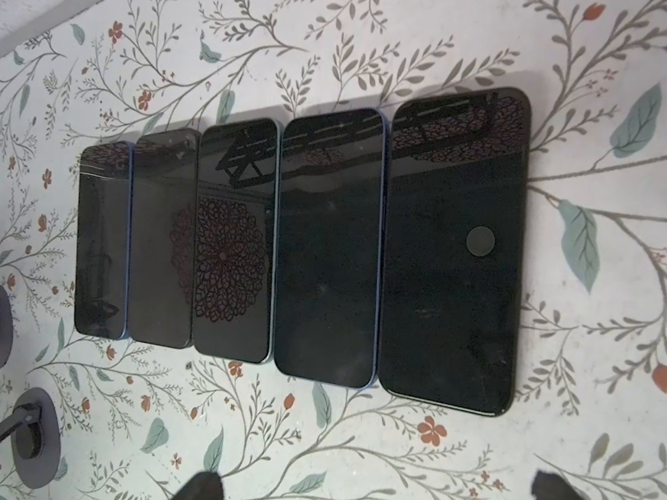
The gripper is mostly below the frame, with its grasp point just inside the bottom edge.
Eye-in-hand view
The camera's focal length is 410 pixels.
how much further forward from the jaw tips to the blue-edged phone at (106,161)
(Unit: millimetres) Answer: 270 millimetres ahead.
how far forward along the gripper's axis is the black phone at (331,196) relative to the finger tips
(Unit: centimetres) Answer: Estimated 16.7 centimetres.
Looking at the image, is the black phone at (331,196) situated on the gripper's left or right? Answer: Left, that's it.
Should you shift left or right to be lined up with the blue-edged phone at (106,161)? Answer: Pretty sure it's left.
